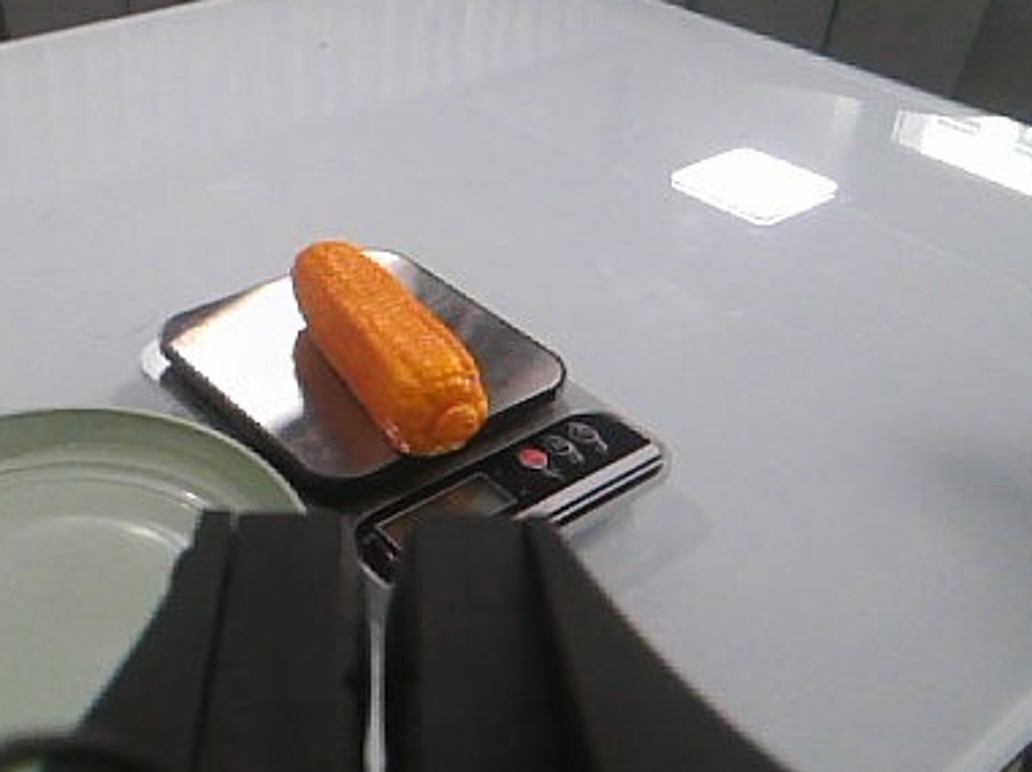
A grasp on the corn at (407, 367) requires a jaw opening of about 44mm.
